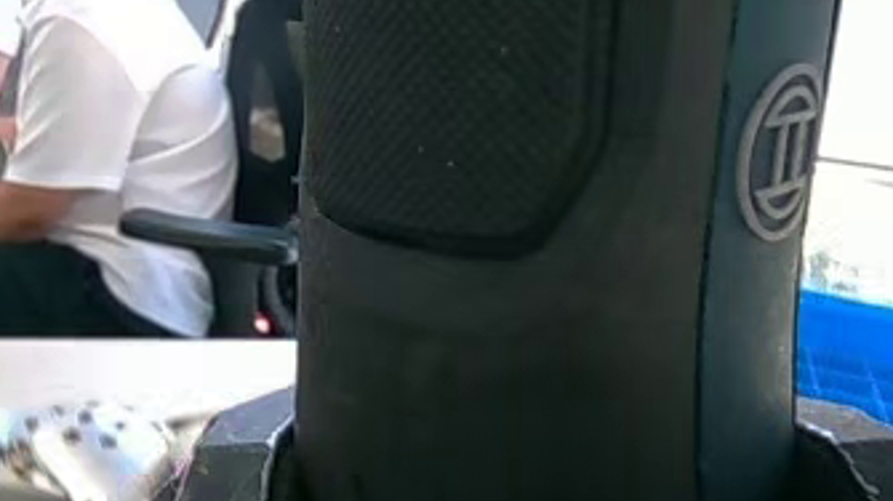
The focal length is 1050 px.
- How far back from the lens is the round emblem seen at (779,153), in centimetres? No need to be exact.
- around 6 centimetres
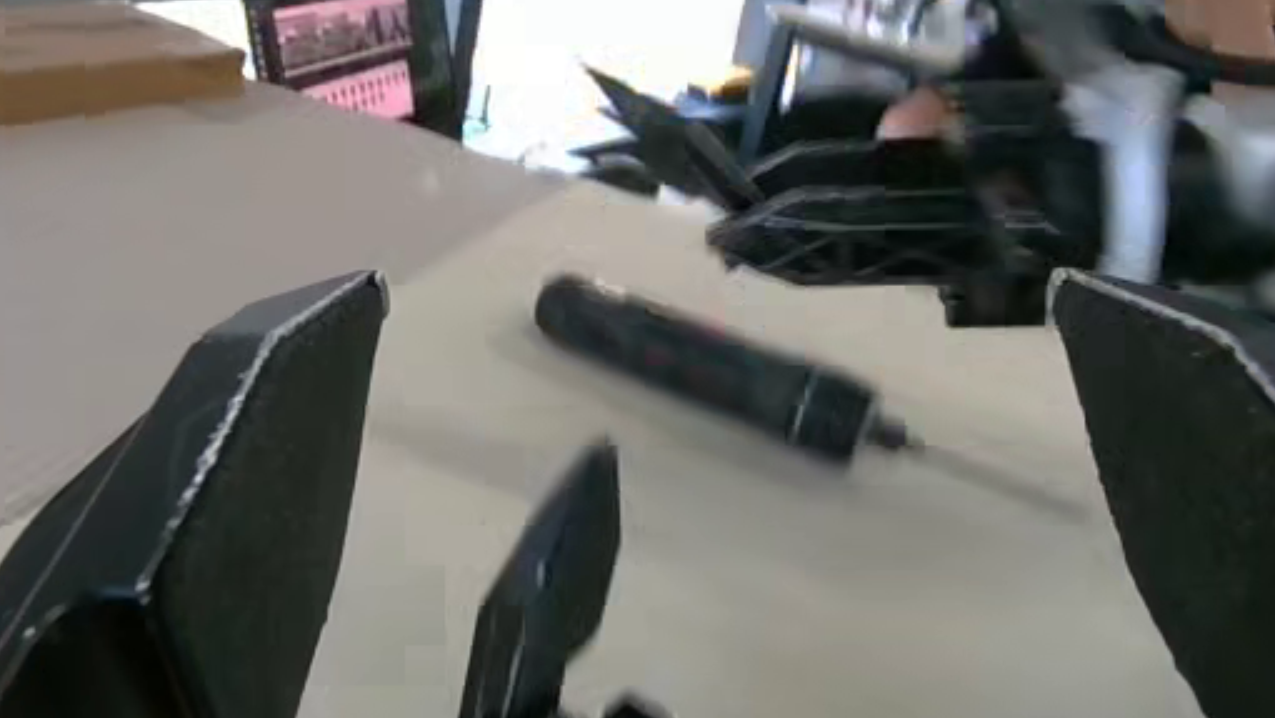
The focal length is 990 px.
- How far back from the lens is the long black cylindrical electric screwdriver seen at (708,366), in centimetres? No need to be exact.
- around 45 centimetres
